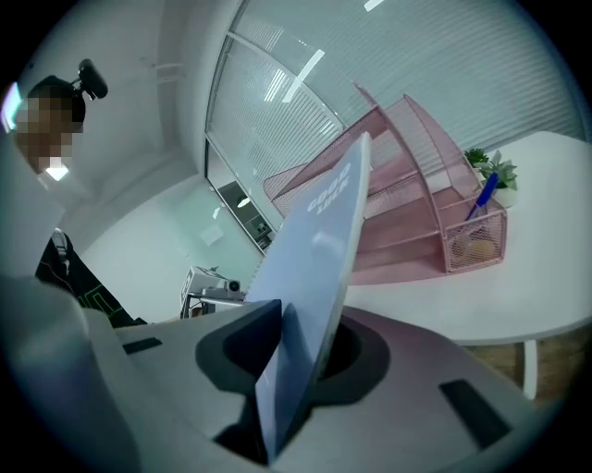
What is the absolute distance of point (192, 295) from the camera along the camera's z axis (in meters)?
0.170

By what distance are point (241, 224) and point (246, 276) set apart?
84.1cm

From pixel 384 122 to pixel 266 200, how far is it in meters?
1.217

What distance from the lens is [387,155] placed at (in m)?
0.519

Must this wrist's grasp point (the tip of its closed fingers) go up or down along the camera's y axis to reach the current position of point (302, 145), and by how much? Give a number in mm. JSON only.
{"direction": "up", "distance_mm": 561}

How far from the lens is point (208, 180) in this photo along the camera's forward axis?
6.804ft

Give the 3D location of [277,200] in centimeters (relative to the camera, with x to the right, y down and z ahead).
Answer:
(-3.8, -6.4, 27.8)

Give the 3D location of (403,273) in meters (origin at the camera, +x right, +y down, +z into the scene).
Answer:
(0.200, 0.077, 0.215)

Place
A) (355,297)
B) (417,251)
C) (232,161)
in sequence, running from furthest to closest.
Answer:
1. (232,161)
2. (355,297)
3. (417,251)

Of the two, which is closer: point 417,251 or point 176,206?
point 417,251

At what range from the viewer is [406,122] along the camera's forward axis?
1.229 feet

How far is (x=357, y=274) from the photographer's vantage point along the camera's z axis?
0.300 metres

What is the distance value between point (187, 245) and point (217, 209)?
0.729 meters

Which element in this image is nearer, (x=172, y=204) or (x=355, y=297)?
(x=355, y=297)

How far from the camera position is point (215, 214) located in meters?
2.027

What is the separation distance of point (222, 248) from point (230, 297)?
6.630ft

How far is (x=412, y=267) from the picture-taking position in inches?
8.20

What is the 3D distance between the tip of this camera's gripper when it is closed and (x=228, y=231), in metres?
2.236

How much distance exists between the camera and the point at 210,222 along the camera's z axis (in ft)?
6.422

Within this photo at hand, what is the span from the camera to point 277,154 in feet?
2.940

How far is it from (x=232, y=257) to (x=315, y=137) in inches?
76.29

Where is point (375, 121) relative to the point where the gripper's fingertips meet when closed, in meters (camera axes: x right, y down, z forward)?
(0.095, -0.176, 0.011)

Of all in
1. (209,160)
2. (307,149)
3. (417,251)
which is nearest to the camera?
(417,251)

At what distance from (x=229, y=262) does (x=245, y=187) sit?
1189mm

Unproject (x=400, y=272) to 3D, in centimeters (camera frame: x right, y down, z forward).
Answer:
(20.0, 7.5, 22.3)

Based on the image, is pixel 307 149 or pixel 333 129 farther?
pixel 307 149

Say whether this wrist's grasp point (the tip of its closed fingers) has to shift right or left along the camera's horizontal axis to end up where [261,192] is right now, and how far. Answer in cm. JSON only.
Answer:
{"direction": "left", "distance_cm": 31.2}
